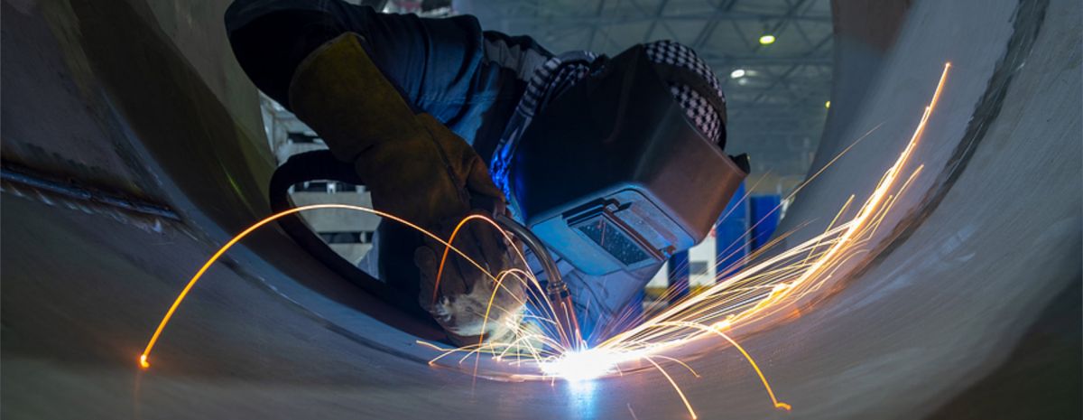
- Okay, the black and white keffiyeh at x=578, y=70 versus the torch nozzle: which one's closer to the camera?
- the torch nozzle
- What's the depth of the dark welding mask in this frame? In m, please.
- roughly 0.804 m
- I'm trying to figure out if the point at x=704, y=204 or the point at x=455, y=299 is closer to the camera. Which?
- the point at x=455, y=299
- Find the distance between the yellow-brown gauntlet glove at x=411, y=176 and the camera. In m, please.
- roughly 0.715 m
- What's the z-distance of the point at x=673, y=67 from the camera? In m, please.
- roughly 0.862 m
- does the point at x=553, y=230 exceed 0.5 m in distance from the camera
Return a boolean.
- true
